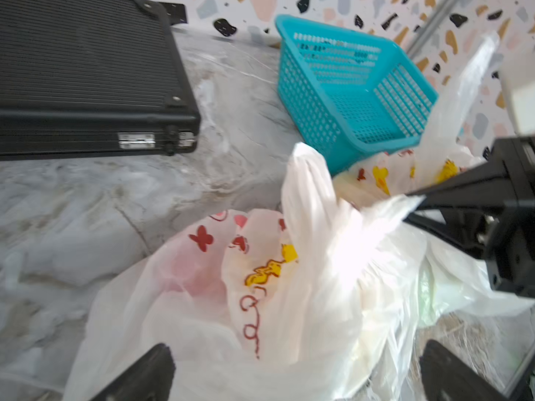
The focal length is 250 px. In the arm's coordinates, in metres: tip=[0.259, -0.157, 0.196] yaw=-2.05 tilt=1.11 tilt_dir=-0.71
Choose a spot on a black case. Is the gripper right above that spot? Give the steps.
Black case: at (68, 78)
Where the gripper would land: (214, 374)
Offset right in the image ≈ -0.186 m
Offset up in the image ≈ 0.219 m
Image right, in the arm's axes = (cos(yaw), sin(yaw)) = (cos(-2.05), sin(-2.05)) = (-0.461, -0.887)
Image up, in the arm's axes = (-sin(yaw), cos(yaw)) = (0.887, -0.461)
Move = offset right * image right + offset up * image up = -0.186 * (-0.461, -0.887) + 0.219 * (0.887, -0.461) = (0.280, 0.064) m
Target = tip + move = (0.259, -0.157) + (0.280, 0.064) = (0.539, -0.093) m
Length of the move = sqrt(0.280^2 + 0.064^2) = 0.287 m
Lined up (within 0.02 m)? 0.287 >= 0.02, so no
